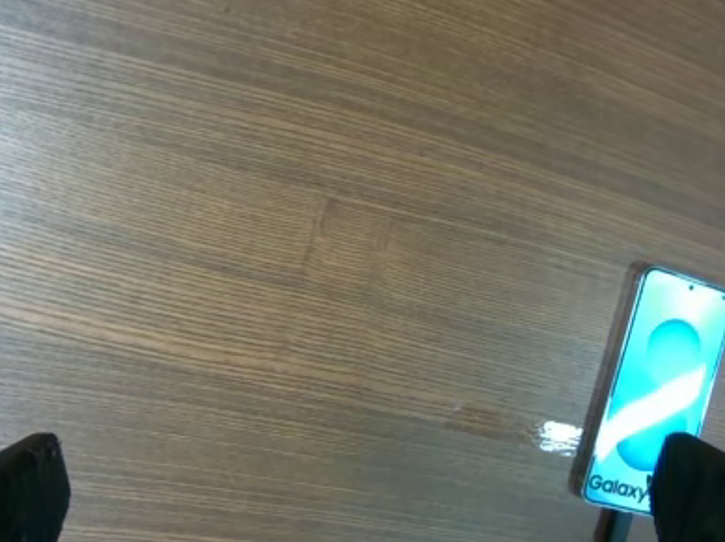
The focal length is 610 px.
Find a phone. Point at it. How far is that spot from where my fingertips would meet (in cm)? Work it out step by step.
Where the fingertips would meet: pixel (359, 467), depth: about 9.5 cm
Phone: pixel (681, 315), depth: about 36.6 cm
Ahead = object depth - fingertip depth = 36.6 - 9.5 = 27.1 cm
Right of the fingertips: about 19.3 cm
Down from the fingertips: about 0.4 cm
Total distance = sqrt(ahead^2 + right^2 + down^2) = sqrt(27.1^2 + 19.3^2 + 0.4^2) = 33.3 cm
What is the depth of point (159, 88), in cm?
29.4
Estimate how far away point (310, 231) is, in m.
0.314
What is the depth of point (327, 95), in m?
0.314
